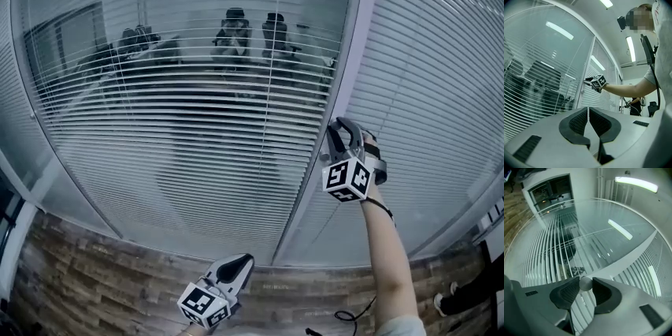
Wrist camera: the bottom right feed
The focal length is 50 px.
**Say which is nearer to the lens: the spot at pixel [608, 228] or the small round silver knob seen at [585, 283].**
The nearer one is the small round silver knob seen at [585, 283].

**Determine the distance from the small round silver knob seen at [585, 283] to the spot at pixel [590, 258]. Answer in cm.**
About 8.9 centimeters apart.

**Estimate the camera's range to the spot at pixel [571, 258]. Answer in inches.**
That's 6.7 inches.

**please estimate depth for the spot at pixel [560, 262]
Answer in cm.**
Looks like 16.2 centimeters.

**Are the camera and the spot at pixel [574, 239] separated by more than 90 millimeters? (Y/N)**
Y

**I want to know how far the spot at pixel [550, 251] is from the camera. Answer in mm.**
It's roughly 186 millimeters from the lens.

